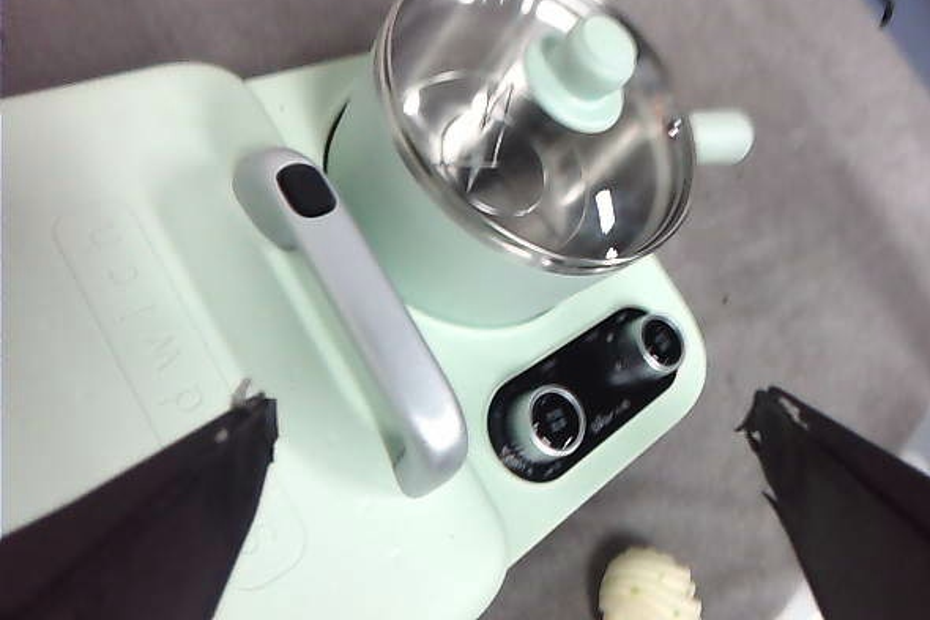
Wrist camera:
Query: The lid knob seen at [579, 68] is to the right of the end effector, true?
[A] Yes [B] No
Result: [A]
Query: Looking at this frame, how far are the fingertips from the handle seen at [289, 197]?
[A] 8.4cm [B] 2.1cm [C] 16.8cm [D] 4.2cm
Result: [C]
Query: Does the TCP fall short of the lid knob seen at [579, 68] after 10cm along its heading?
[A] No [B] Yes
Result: [B]
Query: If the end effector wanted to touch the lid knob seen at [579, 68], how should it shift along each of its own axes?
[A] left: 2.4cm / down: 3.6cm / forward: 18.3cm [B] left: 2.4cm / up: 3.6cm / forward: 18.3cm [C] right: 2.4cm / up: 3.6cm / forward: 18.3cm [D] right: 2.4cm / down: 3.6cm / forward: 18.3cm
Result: [C]
